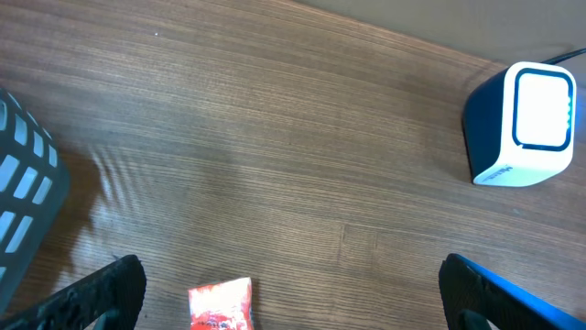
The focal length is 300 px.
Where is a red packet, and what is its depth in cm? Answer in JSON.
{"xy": [218, 301], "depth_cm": 24.1}
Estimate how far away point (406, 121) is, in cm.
37.0
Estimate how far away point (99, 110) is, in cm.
30.9
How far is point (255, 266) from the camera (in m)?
0.284
